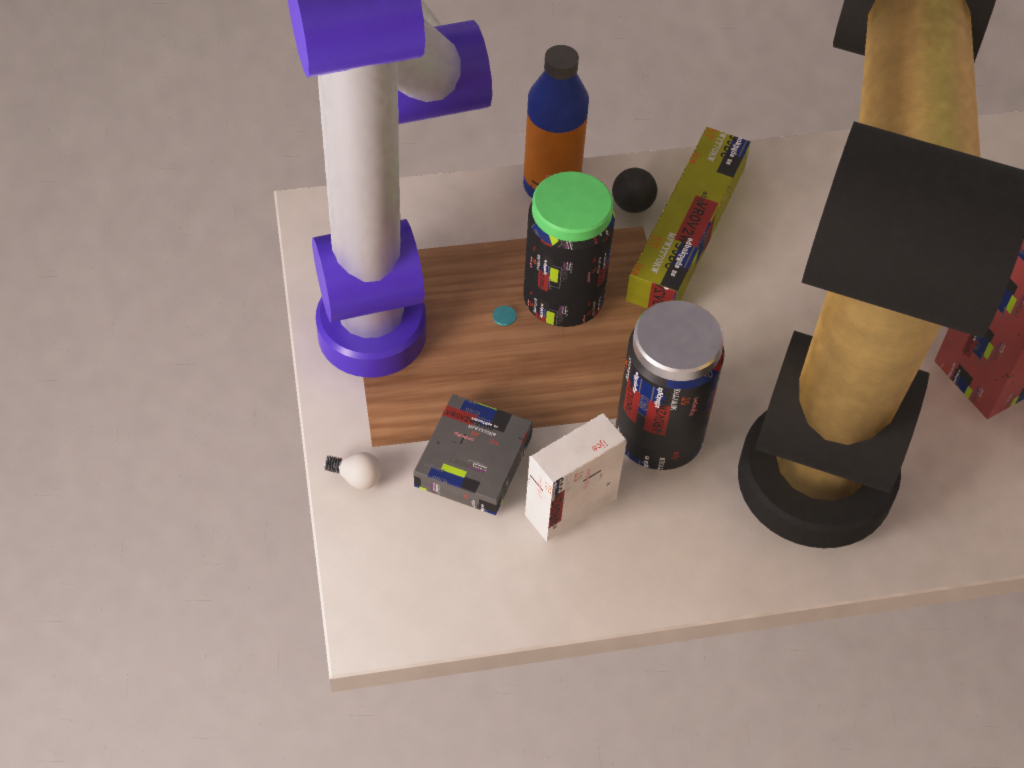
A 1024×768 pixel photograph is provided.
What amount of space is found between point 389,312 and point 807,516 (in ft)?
1.276

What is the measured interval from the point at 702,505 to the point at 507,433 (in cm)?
17.4

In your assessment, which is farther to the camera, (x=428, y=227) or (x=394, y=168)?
(x=428, y=227)

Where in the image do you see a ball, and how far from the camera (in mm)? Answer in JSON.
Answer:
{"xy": [634, 190], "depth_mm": 1457}

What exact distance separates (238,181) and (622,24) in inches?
27.52

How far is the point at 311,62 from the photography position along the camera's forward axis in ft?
3.405

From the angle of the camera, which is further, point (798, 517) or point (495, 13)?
point (495, 13)

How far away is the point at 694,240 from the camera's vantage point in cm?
142.3

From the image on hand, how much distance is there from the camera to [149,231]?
230.9 cm

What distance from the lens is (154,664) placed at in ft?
6.310

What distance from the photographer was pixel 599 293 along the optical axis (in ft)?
4.550

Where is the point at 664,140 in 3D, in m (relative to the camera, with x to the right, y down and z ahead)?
(0.238, -0.381, 2.446)

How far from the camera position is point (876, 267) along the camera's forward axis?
0.889m

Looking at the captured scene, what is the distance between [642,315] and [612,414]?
0.485 feet

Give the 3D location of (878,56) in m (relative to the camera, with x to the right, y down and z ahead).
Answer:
(0.255, -0.228, 1.087)

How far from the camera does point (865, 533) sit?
1.285 metres

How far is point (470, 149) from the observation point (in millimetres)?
2422

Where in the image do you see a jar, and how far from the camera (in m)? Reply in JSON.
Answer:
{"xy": [568, 248], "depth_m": 1.314}

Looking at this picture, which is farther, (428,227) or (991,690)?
(991,690)
